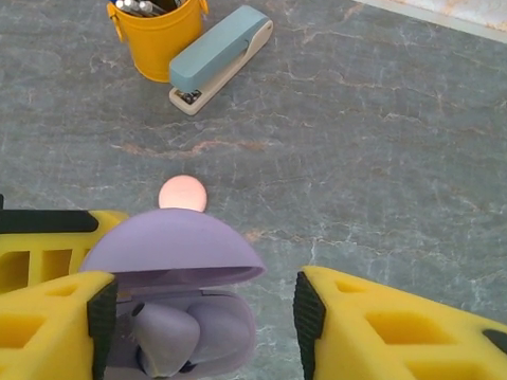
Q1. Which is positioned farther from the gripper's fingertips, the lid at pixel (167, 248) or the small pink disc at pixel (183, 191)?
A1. The small pink disc

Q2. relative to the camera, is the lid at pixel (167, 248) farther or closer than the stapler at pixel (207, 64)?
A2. Closer

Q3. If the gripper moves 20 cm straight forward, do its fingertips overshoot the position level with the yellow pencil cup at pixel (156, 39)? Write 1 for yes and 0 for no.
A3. 0

